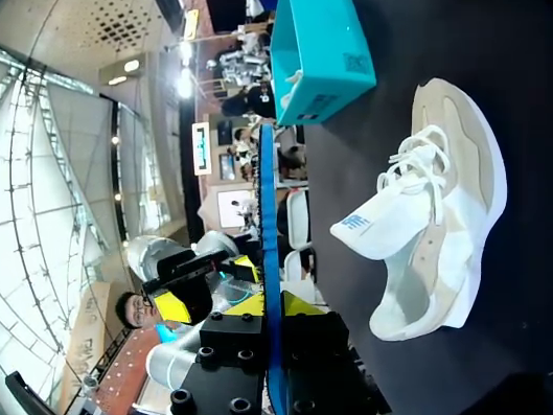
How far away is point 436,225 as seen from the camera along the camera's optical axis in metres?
0.141

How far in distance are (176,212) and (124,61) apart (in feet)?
17.073

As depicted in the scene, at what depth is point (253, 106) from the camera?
1670 millimetres

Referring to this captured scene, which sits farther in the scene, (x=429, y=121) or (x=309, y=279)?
(x=309, y=279)

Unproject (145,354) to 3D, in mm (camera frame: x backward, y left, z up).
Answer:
(-2429, 2059, -2315)

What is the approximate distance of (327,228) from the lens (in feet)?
2.370

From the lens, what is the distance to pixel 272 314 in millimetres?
85

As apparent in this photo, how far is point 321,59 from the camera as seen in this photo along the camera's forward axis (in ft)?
0.999

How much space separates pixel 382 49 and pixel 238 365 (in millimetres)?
437

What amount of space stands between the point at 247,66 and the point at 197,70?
230.7 cm

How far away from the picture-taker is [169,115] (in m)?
5.659

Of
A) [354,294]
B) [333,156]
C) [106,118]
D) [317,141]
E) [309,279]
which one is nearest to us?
[354,294]

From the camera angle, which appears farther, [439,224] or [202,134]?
[202,134]

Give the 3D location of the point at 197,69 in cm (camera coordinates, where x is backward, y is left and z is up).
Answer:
(-510.2, 225.7, 395.5)

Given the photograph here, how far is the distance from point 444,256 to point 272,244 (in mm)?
152

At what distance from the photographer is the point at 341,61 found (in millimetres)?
309

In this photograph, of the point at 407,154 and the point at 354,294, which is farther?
the point at 354,294

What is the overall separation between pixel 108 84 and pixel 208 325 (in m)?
7.307

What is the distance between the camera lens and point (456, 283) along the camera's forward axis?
0.466 feet

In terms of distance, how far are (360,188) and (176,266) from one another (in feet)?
1.303

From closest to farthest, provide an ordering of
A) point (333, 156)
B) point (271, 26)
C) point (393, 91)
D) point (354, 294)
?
1. point (393, 91)
2. point (354, 294)
3. point (333, 156)
4. point (271, 26)

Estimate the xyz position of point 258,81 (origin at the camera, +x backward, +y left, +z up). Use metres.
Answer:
(-4.344, 0.393, 2.835)

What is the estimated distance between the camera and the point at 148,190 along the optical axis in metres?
5.894
